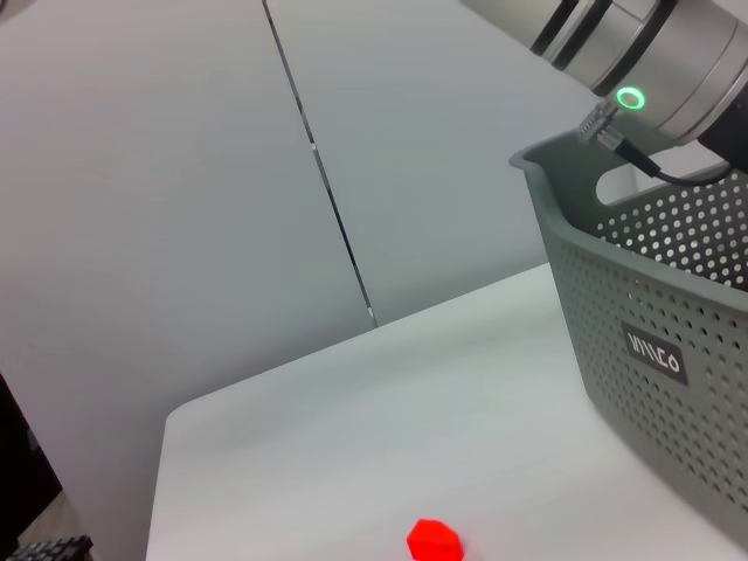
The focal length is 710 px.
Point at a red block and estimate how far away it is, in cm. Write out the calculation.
Location: (433, 540)
Edges: (407, 540), (458, 540)
Apparent span = 458 − 407 = 51 px
Physical span ≈ 3.3 cm
Distance from the camera = focal length × physical span ÷ apparent span = 710 × 3.3 ÷ 51 = 45.9 cm
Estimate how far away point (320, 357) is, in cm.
80.1
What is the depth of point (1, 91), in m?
0.708
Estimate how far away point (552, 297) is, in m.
0.750
